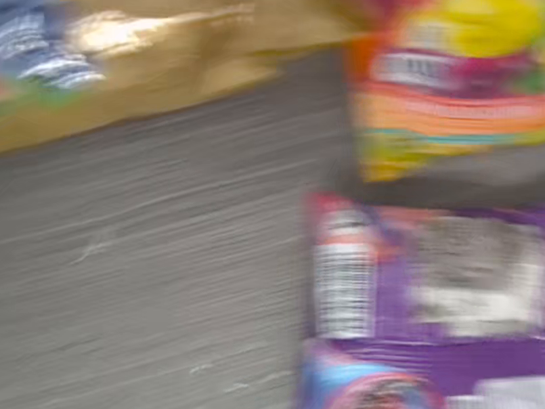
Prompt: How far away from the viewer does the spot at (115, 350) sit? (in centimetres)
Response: 23 cm

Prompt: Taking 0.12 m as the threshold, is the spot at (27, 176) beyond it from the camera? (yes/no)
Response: yes

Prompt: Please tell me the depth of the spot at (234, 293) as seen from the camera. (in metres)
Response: 0.22 m

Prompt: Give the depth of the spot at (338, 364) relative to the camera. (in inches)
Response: 7 in

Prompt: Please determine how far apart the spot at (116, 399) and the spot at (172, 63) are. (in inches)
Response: 6 in

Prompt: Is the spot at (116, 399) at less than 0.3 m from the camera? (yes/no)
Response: yes

